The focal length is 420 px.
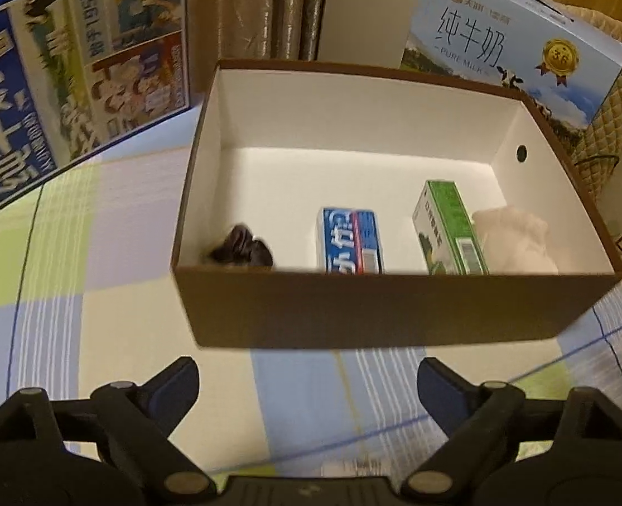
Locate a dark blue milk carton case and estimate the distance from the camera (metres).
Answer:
[58,60], 0.319 metres

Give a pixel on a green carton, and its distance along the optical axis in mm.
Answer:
(451, 227), 353 mm

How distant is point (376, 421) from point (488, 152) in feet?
1.168

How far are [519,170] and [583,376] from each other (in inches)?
9.45

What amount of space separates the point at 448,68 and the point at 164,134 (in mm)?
382

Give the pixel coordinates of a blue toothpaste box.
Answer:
(351, 241)

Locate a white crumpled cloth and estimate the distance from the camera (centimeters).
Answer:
(515, 238), 35.8 centimeters

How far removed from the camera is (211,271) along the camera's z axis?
0.231m

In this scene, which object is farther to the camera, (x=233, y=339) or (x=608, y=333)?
(x=608, y=333)

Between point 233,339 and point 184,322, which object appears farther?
point 184,322

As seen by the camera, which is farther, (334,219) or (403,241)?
(403,241)

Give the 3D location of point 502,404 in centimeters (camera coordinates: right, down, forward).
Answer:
(4.5, 3.5, 8.5)

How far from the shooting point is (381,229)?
1.368 feet

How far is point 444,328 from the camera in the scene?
314 millimetres

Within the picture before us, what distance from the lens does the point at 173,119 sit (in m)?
0.487

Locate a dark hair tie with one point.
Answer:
[242,251]

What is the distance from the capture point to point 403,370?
1.091ft

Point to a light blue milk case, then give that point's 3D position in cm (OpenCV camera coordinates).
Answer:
[515,43], at (25.0, -25.8, 42.0)

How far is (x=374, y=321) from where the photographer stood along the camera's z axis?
294 mm

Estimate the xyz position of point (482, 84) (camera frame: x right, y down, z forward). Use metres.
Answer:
(0.186, -0.184, 0.400)

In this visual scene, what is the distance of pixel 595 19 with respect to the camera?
509 mm

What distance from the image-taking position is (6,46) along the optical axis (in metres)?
0.265

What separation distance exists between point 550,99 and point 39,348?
615 millimetres
